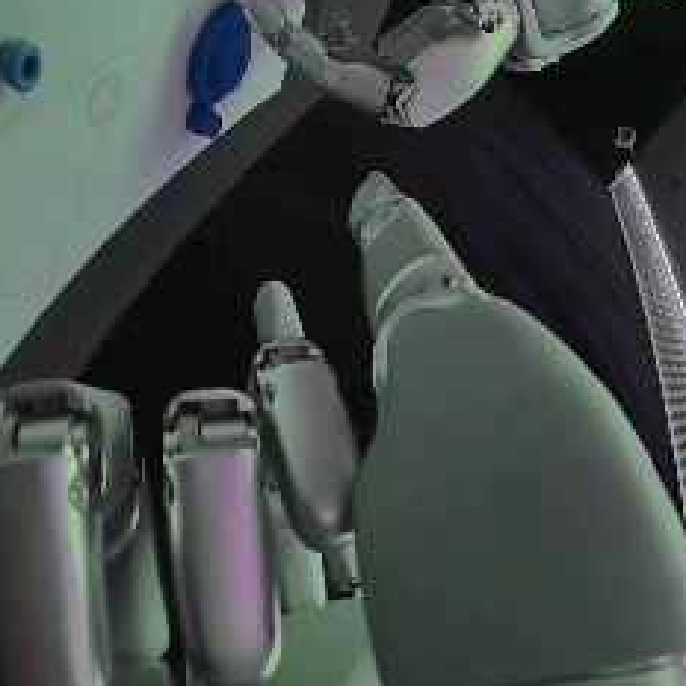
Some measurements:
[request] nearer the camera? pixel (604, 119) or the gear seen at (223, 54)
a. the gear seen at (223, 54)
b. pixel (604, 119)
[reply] a.
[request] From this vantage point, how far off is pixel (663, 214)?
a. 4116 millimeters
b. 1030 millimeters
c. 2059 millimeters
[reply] c.
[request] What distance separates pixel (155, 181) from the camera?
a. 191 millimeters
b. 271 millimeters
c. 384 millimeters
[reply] b.
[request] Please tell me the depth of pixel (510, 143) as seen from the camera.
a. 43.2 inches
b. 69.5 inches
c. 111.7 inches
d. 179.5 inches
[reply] b.
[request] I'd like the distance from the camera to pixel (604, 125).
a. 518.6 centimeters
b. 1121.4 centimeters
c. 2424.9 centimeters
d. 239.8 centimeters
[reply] d.
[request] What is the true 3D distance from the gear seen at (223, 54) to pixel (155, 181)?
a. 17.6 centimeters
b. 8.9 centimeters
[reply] b.
